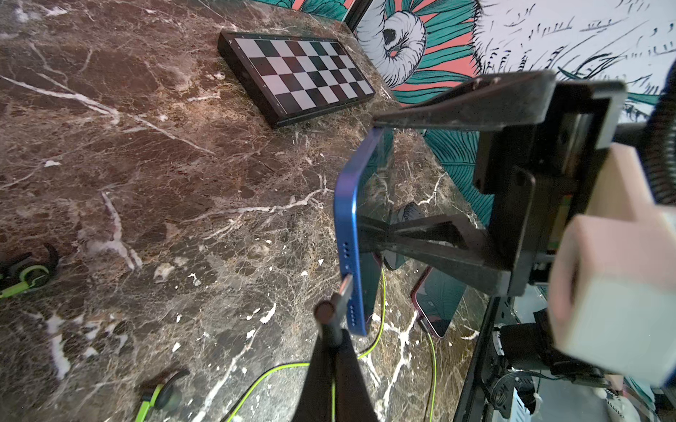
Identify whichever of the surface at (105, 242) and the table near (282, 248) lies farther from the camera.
Probably the table near (282, 248).
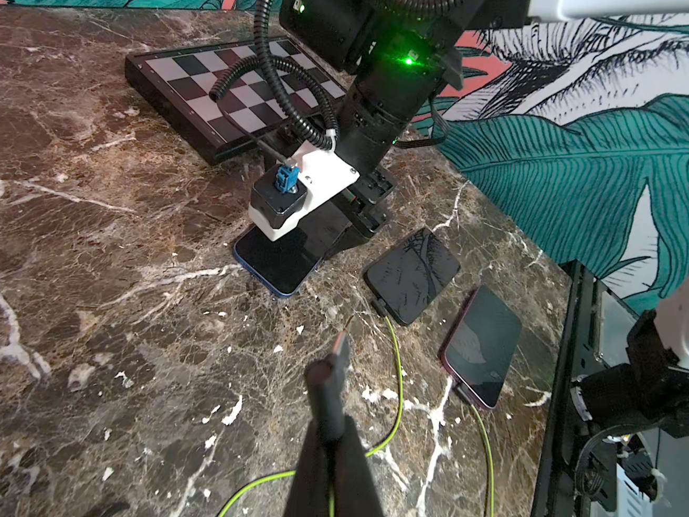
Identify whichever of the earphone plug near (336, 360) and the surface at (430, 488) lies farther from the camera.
Probably the surface at (430, 488).
